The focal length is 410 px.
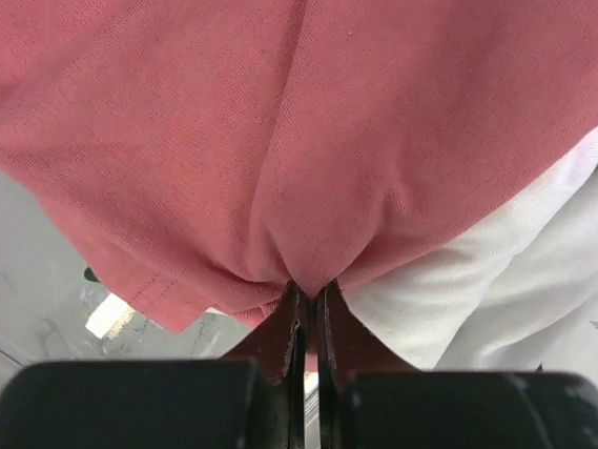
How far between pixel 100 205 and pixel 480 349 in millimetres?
177

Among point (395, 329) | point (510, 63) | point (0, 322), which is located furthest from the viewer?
point (0, 322)

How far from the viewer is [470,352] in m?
0.195

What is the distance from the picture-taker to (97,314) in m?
0.190

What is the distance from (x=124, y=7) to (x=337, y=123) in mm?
74

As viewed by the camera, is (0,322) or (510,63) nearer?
(510,63)

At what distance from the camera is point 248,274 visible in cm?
14.6

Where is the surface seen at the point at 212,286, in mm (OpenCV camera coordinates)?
(-30, 22, 147)

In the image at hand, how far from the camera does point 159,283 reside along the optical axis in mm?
156

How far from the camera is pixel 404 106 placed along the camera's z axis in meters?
0.131

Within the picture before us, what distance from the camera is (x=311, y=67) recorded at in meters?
0.130

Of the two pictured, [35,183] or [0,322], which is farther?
[0,322]

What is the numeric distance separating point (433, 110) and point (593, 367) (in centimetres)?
16.9

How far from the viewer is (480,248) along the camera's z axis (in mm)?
144

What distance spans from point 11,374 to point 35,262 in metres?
0.058

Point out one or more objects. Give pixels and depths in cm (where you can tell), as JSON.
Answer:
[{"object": "dusty salmon-red t-shirt", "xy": [291, 120], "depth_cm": 13.2}, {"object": "white cloth", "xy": [501, 278]}]

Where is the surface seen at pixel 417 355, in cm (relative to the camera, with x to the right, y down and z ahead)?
(4.6, 5.1, 15.5)

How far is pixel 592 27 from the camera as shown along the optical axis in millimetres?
113
